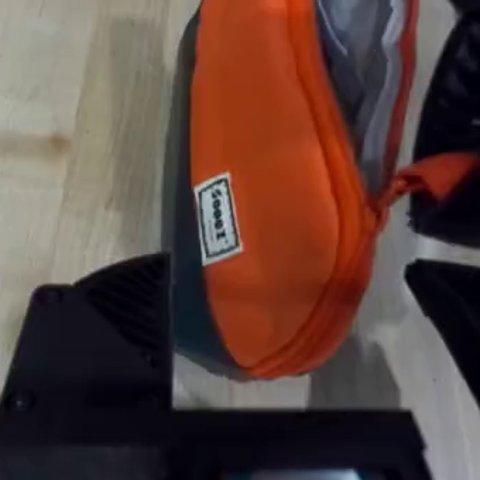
> Roughly how long would you say the small white label @ (219, 232) is in millimetres?
36 mm
> Quick one: depth of the small white label @ (219, 232) in millimetres?
218 mm
